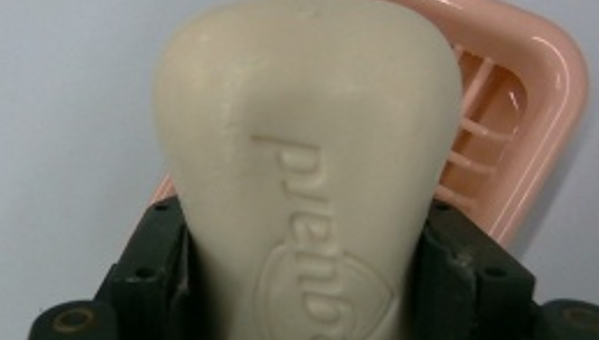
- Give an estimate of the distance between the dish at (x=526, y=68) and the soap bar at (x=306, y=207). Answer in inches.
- 3.5 inches
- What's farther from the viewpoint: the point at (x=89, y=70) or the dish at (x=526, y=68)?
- The point at (x=89, y=70)
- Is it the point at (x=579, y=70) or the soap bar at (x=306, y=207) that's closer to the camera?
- The soap bar at (x=306, y=207)
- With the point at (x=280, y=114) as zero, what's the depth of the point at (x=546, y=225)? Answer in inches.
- 3.5 inches
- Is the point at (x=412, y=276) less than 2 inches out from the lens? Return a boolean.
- False
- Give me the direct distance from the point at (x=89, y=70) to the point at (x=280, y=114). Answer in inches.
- 6.2 inches
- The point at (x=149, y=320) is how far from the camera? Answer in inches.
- 2.7 inches
